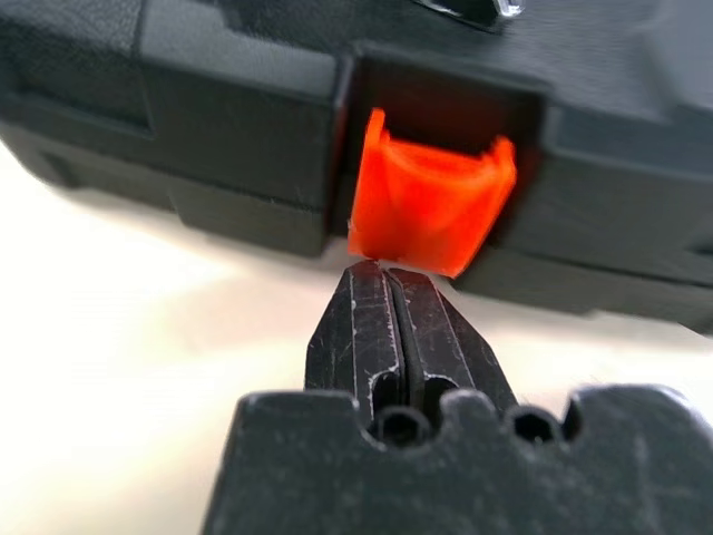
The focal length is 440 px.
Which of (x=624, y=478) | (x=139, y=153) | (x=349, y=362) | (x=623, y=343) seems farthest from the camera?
(x=623, y=343)

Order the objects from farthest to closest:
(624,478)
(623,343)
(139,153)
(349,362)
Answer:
(623,343)
(139,153)
(349,362)
(624,478)

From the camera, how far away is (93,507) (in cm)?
8.6

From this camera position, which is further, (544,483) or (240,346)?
(240,346)

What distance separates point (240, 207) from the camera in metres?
0.101

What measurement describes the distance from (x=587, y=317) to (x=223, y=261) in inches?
3.96

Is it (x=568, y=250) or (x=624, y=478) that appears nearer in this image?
(x=624, y=478)

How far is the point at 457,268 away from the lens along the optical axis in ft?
0.313

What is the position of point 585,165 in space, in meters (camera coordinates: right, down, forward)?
(0.040, -0.017, 0.074)

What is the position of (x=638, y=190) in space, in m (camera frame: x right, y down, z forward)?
(0.051, -0.013, 0.077)

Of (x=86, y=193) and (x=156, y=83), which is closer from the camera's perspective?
(x=156, y=83)

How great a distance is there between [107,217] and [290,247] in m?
0.053

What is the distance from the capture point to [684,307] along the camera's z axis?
0.110 metres

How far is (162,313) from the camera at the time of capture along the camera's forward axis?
108mm

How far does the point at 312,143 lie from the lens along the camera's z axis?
79 mm

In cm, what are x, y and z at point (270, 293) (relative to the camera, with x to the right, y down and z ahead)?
(-2.1, 0.7, 11.3)

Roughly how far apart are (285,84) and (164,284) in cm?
6.5

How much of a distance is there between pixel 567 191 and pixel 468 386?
4.2 cm

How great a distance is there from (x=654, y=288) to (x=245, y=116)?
98mm

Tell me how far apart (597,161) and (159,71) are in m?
0.075

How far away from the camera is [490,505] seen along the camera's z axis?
0.042m

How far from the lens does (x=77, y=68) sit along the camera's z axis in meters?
0.079

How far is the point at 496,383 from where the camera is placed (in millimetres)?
62
